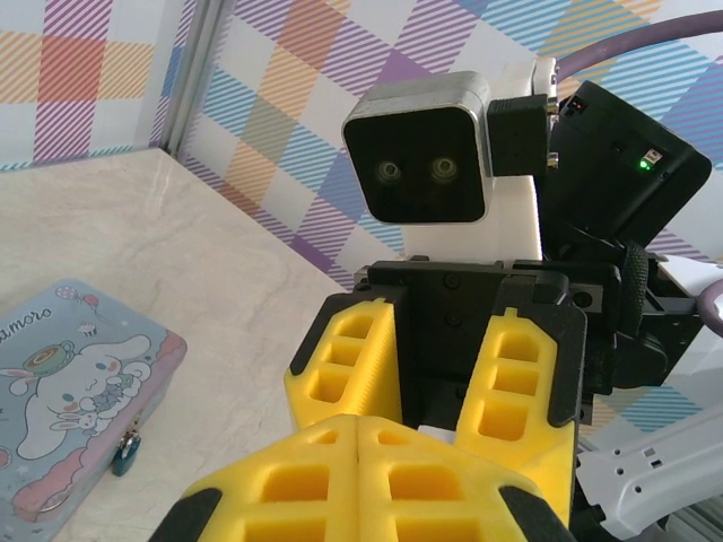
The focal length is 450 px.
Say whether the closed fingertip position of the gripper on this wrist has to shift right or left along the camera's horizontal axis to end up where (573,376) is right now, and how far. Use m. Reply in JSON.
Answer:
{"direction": "right", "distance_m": 0.053}

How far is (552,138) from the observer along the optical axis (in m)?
0.203

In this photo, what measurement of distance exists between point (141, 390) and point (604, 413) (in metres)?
0.692

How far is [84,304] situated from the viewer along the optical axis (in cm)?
38.6

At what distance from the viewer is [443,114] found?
126mm

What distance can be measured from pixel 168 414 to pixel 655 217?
0.425 m

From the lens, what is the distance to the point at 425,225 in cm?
16.2

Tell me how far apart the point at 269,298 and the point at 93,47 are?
1.359ft

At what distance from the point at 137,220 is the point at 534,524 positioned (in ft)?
2.153

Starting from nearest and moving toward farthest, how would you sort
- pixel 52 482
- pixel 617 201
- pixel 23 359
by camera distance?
pixel 617 201 < pixel 52 482 < pixel 23 359

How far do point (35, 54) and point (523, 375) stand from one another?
2.199 ft

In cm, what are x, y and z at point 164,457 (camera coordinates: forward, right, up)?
(39.8, -17.3, -16.8)

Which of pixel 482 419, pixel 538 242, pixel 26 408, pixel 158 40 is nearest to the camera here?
pixel 482 419

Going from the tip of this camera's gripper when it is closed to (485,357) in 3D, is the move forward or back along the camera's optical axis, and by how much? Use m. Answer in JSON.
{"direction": "forward", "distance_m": 0.027}

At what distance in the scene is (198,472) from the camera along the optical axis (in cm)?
40.2

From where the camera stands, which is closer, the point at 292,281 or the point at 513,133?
the point at 513,133

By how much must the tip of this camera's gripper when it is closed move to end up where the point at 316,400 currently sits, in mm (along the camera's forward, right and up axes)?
(29, -11, 0)

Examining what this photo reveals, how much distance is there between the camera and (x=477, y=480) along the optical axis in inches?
2.55

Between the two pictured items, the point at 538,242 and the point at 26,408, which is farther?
the point at 26,408

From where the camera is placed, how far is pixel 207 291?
0.579 metres

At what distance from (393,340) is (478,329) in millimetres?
32

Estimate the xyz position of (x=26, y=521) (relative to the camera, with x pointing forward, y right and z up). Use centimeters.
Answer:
(27.3, -20.4, -15.5)

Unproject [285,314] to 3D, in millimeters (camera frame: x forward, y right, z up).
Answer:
(618, -97, -58)

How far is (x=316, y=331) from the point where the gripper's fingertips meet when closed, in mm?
56

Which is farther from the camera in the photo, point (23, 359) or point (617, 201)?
point (23, 359)

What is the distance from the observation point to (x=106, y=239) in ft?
1.838

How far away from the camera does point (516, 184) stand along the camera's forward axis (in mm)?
142
